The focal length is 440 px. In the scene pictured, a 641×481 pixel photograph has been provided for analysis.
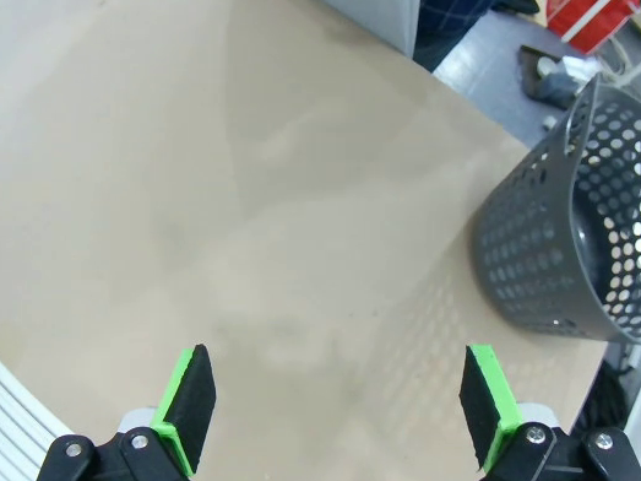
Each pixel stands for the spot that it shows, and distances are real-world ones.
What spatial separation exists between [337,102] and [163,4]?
0.889 ft

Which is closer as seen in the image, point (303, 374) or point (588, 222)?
point (303, 374)

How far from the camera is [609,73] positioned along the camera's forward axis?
1766 mm

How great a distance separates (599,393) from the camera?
4.656ft

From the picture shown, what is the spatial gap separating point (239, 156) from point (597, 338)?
40.7cm

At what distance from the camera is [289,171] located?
18.94 inches

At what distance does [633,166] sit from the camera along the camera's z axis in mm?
423

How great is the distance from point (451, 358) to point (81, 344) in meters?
0.394

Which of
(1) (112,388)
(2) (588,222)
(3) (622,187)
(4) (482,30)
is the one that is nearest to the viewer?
(1) (112,388)

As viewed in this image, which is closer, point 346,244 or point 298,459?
point 298,459

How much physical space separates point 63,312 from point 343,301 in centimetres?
29.6

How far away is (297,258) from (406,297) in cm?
12.4

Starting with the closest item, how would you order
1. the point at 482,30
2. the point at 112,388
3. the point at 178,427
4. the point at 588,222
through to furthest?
the point at 178,427 → the point at 112,388 → the point at 588,222 → the point at 482,30

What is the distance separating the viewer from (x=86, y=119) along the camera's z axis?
17.89 inches

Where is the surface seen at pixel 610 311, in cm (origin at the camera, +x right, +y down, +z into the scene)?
(36.9, 9.2, 48.0)

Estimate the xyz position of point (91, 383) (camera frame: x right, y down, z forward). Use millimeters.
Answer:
(-234, 144, 396)

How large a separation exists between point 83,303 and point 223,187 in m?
0.193

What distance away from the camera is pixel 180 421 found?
0.345 ft

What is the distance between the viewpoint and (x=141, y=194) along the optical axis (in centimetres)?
44.8

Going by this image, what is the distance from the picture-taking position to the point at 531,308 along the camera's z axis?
1.312 feet

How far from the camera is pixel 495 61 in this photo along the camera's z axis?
1.673m

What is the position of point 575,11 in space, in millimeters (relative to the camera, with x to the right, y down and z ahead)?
(1172, -1067, 1640)

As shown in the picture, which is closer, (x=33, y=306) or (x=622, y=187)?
(x=33, y=306)
